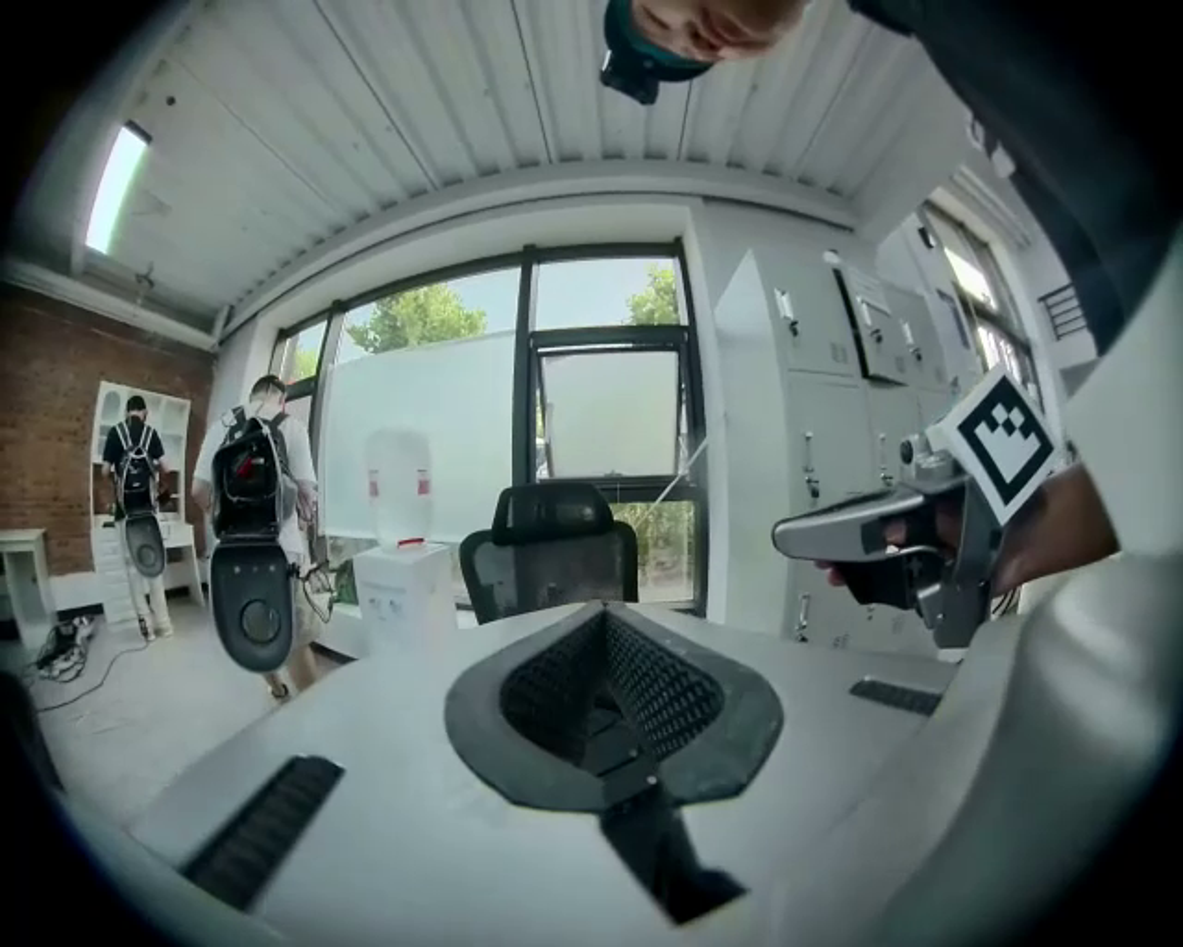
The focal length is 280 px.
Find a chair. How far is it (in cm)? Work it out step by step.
Pixel: (549, 548)
Edges: (462, 559), (635, 534)
Size in pixels = sqrt((635 - 462)^2 + (559 - 534)^2) = 175 px
Actual size ≈ 50.9 cm
Depth = focal length * actual size / size in pixels = 280 * 50.9 / 175 = 81.4 cm
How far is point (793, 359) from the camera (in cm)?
64.4
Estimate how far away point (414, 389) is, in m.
1.514
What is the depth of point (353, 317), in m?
1.617
